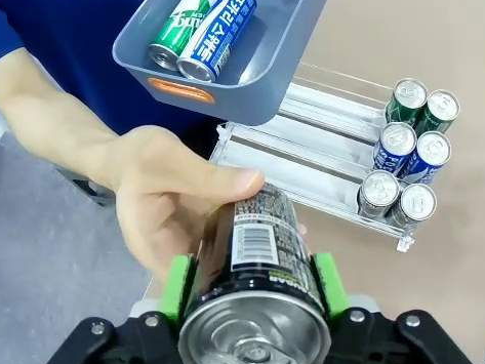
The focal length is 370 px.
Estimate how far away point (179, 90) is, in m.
0.389
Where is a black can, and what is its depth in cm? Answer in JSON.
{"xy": [254, 331], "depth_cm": 10.2}
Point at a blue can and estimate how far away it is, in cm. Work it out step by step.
Pixel: (206, 52)
Endpoints: (201, 23), (234, 42)
Size in the image = sqrt((234 - 201)**2 + (42 - 23)**2) = 38 px
Actual size ~ 4.6 cm
Distance from the camera = focal length * actual size / size in the image = 370 * 4.6 / 38 = 44.8 cm
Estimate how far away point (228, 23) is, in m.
0.424
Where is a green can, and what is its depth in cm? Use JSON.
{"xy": [165, 49], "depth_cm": 42.1}
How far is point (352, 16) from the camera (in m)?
0.745
